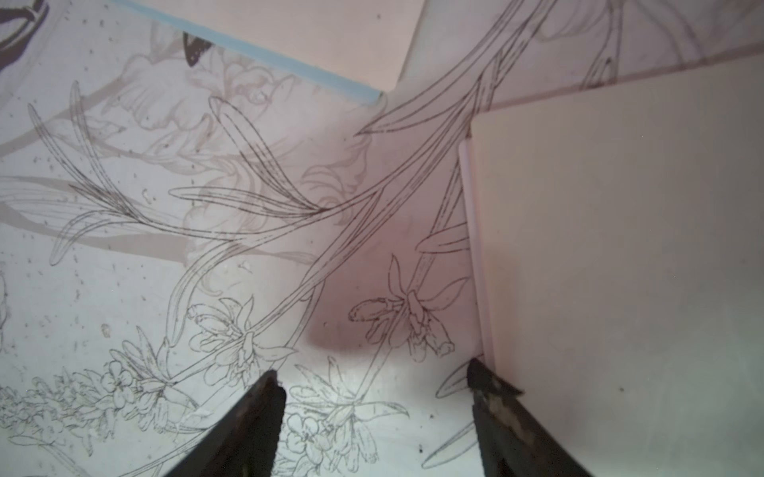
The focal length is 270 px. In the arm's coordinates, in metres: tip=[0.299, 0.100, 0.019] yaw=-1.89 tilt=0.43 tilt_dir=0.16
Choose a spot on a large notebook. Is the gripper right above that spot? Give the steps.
Large notebook: at (616, 181)
Where the gripper would land: (383, 367)
Offset right in the picture ≈ 0.075 m
Offset up in the picture ≈ 0.067 m
Picture right, in the arm's axes = (cos(yaw), sin(yaw)) = (cos(-1.89), sin(-1.89)) = (-0.314, -0.949)
Picture up, in the arm's axes = (-sin(yaw), cos(yaw)) = (0.949, -0.314)
Move = offset right * picture right + offset up * picture up = 0.075 * (-0.314, -0.949) + 0.067 * (0.949, -0.314) = (0.040, -0.092) m
New position = tip + move = (0.299, 0.100) + (0.040, -0.092) = (0.339, 0.008) m
Length of the move = sqrt(0.040^2 + (-0.092)^2) = 0.100 m
Lined up (within 0.02 m)? 0.100 >= 0.02, so no
